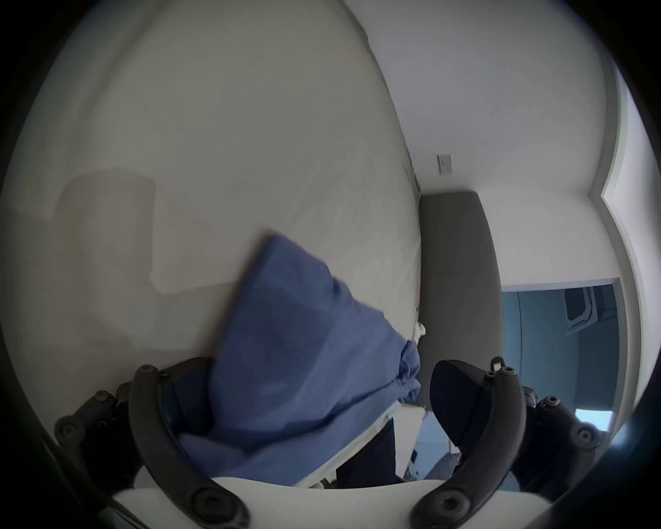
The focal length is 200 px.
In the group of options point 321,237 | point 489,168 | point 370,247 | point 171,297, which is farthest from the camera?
point 489,168

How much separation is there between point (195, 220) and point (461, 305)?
1.12m

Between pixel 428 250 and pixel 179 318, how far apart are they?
4.087 ft

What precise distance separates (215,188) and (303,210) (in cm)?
9.9

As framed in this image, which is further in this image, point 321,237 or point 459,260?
point 459,260

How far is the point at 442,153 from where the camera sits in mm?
1116

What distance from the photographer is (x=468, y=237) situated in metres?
1.03

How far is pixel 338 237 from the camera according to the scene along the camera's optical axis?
0.859 ft

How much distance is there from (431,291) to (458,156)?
3.309 feet

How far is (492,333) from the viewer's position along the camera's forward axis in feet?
2.38

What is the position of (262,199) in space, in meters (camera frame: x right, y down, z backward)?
(-0.056, -0.054, -0.148)

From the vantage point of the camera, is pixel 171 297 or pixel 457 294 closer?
pixel 171 297

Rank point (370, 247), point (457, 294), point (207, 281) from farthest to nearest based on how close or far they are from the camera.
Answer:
point (457, 294) → point (370, 247) → point (207, 281)

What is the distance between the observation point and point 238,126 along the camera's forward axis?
11.8cm

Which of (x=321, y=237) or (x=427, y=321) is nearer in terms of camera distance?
(x=321, y=237)

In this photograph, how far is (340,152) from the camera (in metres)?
0.28

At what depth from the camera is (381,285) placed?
1.367 ft

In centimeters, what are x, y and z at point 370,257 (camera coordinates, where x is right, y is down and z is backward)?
(7.5, -1.6, -36.6)

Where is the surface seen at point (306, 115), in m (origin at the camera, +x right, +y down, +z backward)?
(-0.030, -0.188, -0.198)

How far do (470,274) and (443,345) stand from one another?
419 mm

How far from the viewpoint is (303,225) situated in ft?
0.64

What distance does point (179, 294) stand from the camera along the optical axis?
0.09 metres

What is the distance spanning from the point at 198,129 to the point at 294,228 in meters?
0.12
